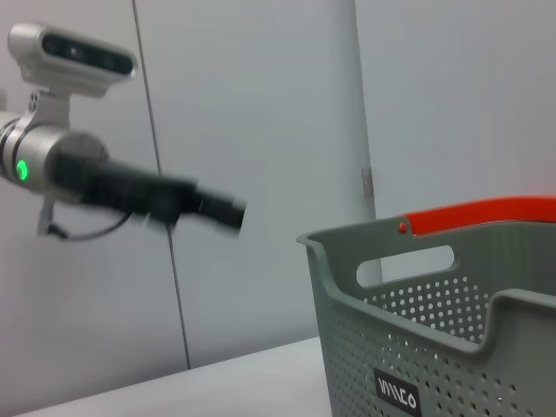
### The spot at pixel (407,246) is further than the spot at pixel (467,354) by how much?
From the viewpoint, the spot at pixel (407,246) is farther than the spot at pixel (467,354) by approximately 28.2 cm.

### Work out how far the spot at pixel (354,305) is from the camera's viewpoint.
The camera's distance to the spot at pixel (354,305) comes out to 46.7 cm.

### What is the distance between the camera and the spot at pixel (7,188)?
From where the picture was taken, the spot at pixel (7,188) is about 78.7 cm away.

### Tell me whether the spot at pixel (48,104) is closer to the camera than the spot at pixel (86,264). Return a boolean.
true

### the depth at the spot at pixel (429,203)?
The camera depth at the spot at pixel (429,203) is 82.4 cm.

